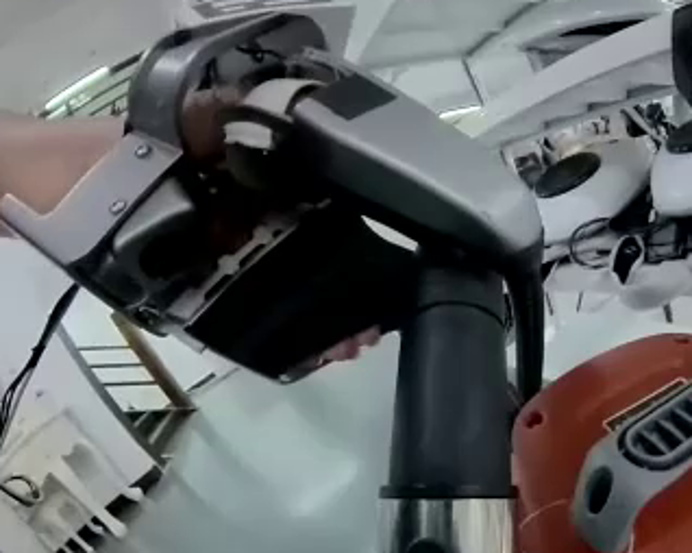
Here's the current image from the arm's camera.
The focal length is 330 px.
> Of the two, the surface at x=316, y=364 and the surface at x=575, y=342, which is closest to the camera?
surface at x=316, y=364
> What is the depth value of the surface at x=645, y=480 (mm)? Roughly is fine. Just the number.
61
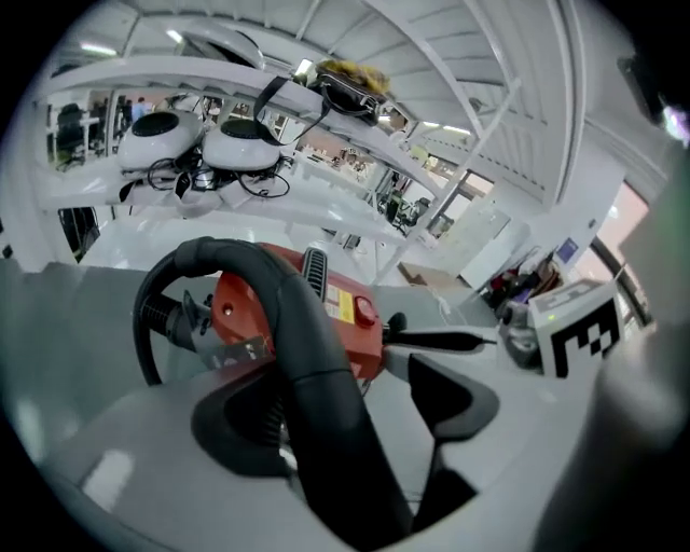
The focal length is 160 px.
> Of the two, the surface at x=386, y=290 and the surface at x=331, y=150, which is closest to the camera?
surface at x=386, y=290
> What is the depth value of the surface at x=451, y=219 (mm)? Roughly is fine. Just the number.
3716
